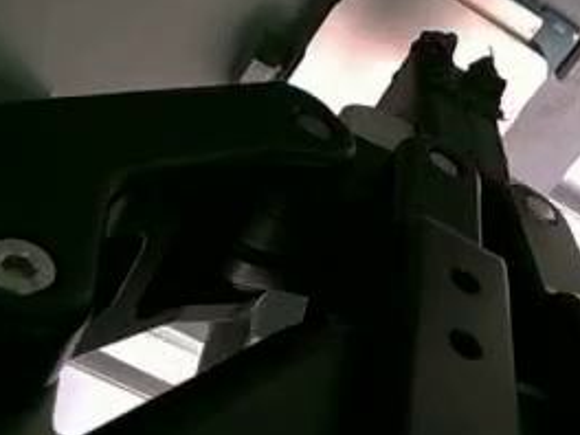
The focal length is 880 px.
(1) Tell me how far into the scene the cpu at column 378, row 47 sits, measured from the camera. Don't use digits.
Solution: Seventeen centimetres.
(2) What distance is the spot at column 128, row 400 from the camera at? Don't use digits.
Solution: Twenty-six centimetres.
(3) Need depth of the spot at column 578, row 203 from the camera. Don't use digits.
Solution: Twenty-one centimetres.
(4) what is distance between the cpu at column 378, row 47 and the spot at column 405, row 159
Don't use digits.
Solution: Six centimetres.
